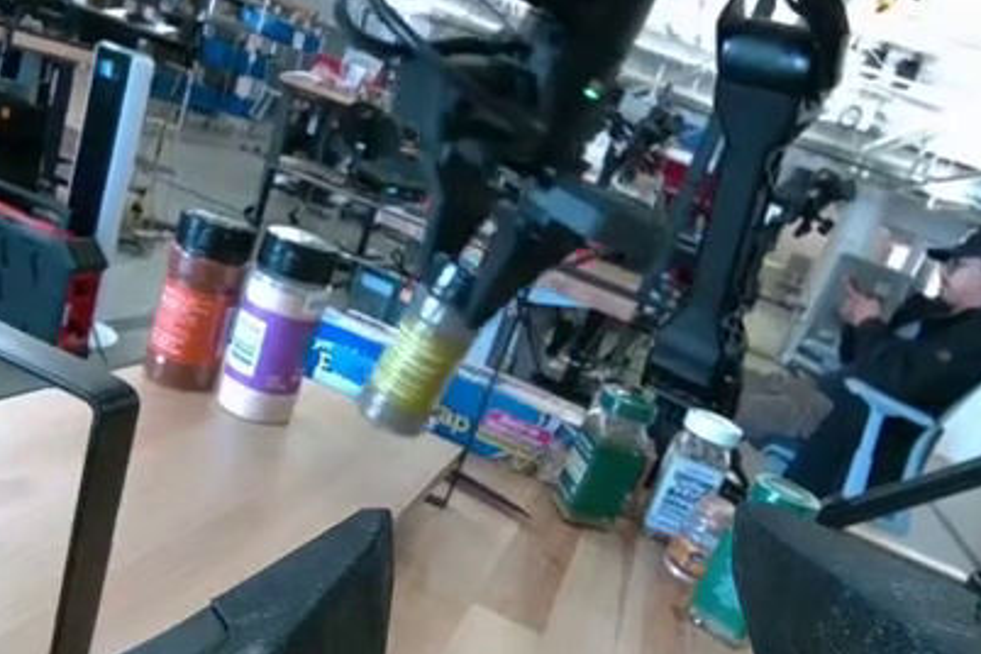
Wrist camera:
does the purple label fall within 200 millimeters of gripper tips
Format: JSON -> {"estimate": false}
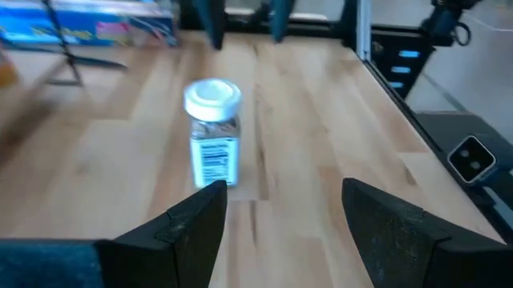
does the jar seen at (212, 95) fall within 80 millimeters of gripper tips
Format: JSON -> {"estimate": false}
